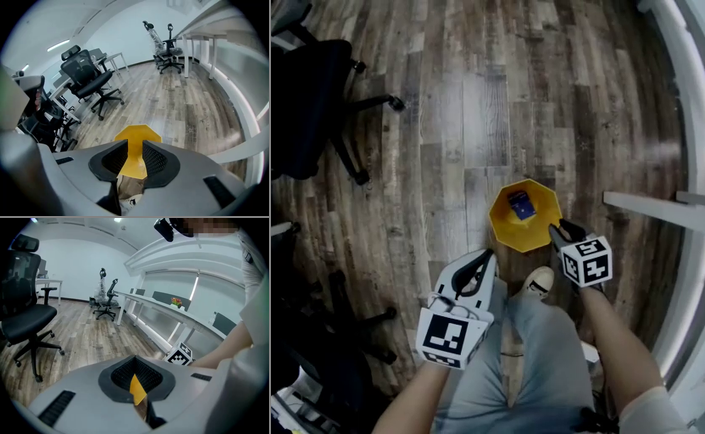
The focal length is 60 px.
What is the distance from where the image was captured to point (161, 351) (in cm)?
113.1

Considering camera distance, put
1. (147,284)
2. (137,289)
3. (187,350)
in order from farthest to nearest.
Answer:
(147,284)
(137,289)
(187,350)

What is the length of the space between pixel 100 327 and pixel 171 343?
5.009ft

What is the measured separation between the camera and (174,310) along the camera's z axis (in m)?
0.451

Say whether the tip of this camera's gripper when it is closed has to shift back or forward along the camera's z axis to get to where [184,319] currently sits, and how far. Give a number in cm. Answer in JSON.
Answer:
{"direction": "forward", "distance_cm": 28.4}

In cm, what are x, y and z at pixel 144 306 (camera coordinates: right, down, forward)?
(32.8, -59.9, 205.4)

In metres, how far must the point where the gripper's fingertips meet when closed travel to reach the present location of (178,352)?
0.143

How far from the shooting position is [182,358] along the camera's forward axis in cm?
15.2

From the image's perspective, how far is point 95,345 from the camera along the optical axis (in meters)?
0.761

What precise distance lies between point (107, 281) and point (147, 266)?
1.652 meters

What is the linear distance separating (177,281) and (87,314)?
92.28 inches

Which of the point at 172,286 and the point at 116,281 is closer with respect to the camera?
the point at 172,286

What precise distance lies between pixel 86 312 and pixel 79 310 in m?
0.266

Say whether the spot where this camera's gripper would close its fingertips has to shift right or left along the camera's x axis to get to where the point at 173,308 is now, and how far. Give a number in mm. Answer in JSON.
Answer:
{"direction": "right", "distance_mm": 299}

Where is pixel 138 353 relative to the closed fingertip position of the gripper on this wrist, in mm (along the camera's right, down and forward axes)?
(58, 386, 792)

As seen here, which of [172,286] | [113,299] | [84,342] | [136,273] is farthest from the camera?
[113,299]

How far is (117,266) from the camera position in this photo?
6.712ft

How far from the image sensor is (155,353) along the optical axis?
1.016m

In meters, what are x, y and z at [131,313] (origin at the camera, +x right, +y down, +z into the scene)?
(-0.115, -0.485, 2.605)

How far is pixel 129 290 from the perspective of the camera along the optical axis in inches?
108.60

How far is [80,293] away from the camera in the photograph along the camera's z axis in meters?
1.907

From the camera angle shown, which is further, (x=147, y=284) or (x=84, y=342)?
(x=147, y=284)

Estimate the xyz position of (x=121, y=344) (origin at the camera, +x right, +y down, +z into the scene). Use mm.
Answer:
(-202, 314, 961)

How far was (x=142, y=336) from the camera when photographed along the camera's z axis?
1.410 meters

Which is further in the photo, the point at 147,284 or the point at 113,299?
the point at 113,299

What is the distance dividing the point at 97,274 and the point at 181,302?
2.900 metres

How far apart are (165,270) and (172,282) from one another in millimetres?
503
